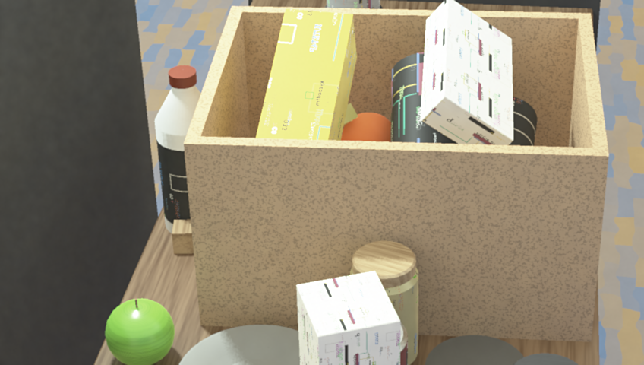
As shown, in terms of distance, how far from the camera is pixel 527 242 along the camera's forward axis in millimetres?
1390

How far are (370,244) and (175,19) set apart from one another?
9.649 ft

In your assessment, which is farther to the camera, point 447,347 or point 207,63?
point 207,63

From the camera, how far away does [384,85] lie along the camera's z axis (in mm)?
1639

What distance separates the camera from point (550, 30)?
5.186ft

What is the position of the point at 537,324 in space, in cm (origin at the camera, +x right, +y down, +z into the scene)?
(21.7, 14.2, 144.3)

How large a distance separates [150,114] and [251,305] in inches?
92.74

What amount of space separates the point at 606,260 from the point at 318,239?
1.870 metres

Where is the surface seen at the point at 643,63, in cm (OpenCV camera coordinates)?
(88.2, -32.6, 393.5)

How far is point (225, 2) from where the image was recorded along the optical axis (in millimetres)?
4331

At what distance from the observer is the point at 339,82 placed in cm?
144.2

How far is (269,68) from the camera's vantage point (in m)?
1.642

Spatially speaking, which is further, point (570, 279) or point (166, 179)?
point (166, 179)

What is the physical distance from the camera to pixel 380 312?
1162 mm

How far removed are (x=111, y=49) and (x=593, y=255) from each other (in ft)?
3.123

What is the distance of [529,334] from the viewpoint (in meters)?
1.451

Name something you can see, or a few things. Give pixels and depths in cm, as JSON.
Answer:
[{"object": "block", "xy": [182, 236], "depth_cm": 158.4}]

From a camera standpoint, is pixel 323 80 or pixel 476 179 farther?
pixel 323 80
